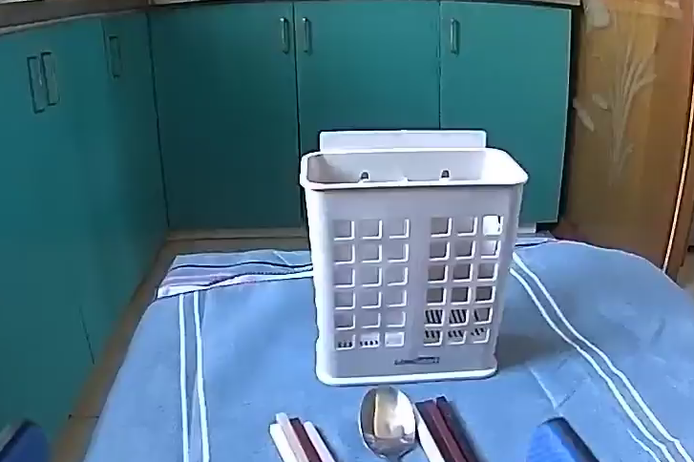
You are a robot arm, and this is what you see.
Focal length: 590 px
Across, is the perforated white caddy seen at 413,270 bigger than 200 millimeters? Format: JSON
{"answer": false}
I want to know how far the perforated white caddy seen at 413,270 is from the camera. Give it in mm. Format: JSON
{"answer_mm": 385}
